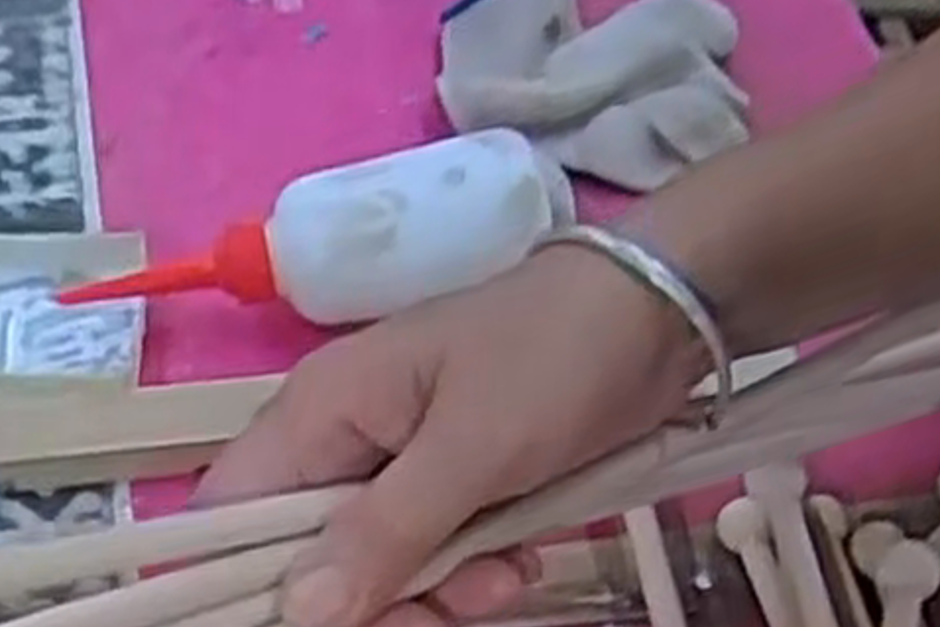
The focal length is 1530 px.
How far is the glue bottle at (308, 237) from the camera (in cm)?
57.6
